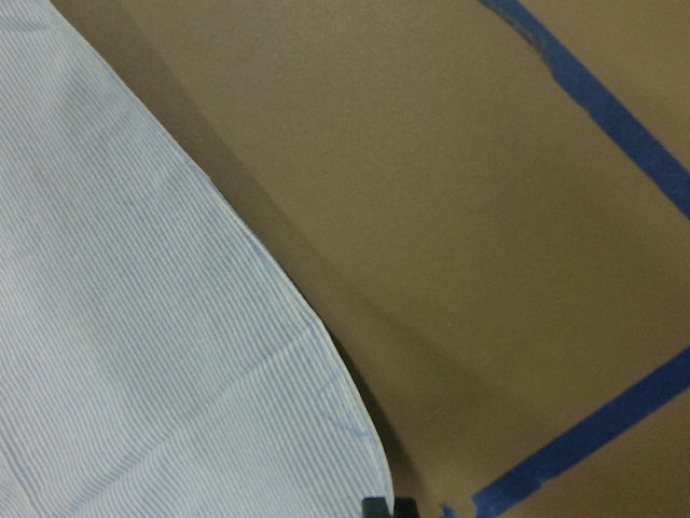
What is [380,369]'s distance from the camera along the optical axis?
0.188 m

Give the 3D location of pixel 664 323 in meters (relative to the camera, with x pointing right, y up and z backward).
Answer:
(0.104, -0.022, -0.163)

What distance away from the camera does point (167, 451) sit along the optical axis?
0.679ft

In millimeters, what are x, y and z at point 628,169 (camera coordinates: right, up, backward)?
(96, 30, -169)

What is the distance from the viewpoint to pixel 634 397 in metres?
0.164

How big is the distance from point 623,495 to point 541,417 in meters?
0.034

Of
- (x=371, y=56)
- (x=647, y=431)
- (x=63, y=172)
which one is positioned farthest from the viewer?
(x=63, y=172)

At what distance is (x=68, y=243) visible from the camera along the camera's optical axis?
229 mm

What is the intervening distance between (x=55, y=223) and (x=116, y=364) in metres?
0.073

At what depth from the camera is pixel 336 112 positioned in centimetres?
19.9

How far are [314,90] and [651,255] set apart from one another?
0.138m

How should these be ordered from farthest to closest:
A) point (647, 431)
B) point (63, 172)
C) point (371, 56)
1. point (63, 172)
2. point (371, 56)
3. point (647, 431)

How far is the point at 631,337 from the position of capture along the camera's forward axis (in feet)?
0.543

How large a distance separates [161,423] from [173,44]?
165 mm

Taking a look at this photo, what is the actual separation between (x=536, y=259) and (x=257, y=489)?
5.37 inches

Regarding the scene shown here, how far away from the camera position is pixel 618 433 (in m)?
0.165

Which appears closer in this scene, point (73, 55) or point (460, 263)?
point (460, 263)

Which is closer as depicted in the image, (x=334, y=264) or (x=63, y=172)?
(x=334, y=264)

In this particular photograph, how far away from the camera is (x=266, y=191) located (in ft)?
0.674

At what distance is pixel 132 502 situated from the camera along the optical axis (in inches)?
8.29

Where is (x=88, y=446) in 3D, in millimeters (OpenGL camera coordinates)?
(-112, -82, -217)

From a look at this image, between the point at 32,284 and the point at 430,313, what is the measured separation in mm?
182

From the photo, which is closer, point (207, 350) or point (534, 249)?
point (534, 249)
